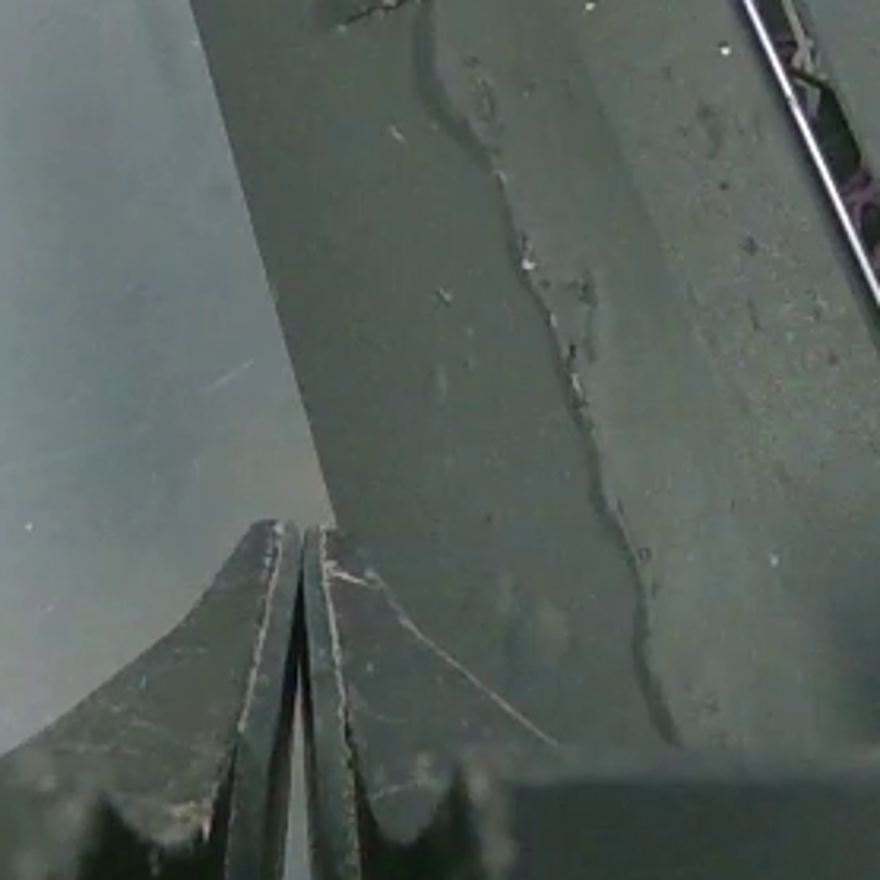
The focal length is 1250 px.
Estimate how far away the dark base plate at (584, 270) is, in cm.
29.5
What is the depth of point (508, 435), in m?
0.282
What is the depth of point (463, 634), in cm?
28.4
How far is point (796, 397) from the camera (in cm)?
24.6
